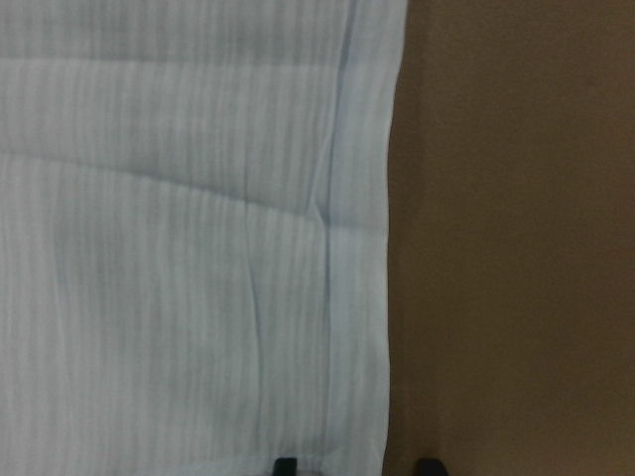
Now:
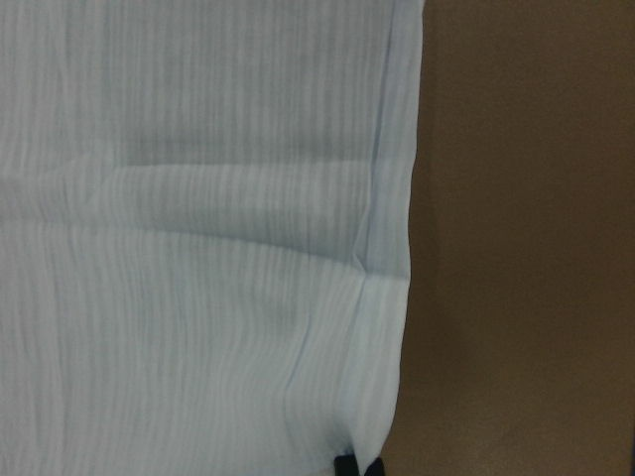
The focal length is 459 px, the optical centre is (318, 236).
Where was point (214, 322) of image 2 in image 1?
[112, 290]
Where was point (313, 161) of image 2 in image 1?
[256, 62]
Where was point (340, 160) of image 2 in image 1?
[295, 63]
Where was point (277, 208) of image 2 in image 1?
[203, 130]
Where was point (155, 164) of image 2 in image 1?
[27, 58]
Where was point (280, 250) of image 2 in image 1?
[206, 190]
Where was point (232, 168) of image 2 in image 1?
[140, 66]
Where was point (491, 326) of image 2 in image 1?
[492, 304]
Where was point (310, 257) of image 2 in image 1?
[247, 204]
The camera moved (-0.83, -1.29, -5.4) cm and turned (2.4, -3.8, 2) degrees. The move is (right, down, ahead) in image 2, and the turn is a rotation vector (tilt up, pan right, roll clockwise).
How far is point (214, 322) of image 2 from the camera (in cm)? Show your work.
Same point in image 1: (112, 290)
Lens distortion: small
Corrected for the turn = (112, 290) rotated by (-2.4, 3.8, -2) degrees = (149, 314)
Parallax in x = 149 - 214 = -65 px
Pixels from centre = 149 - 318 = -169 px
Depth = (focal length * move right - pixels from centre * move ahead) / parallax = (459 * (-0.83) - (-169) * (-5.4)) / (-65) = (-380.97 - 912.6) / (-65) = -1293.57 / (-65) = 19.9 cm
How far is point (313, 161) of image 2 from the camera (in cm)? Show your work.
Same point in image 1: (256, 62)
Lens distortion: small
Corrected for the turn = (256, 62) rotated by (-2.4, 3.8, -2) degrees = (282, 86)
Parallax in y = 86 - 161 = -75 px
Pixels from centre = 86 - 236 = -150 px
Depth = (focal length * move down - pixels from centre * move ahead) / parallax = (459 * (-1.29) - (-150) * (-5.4)) / (-75) = (-592.11 - 810) / (-75) = -1402.11 / (-75) = 18.7 cm
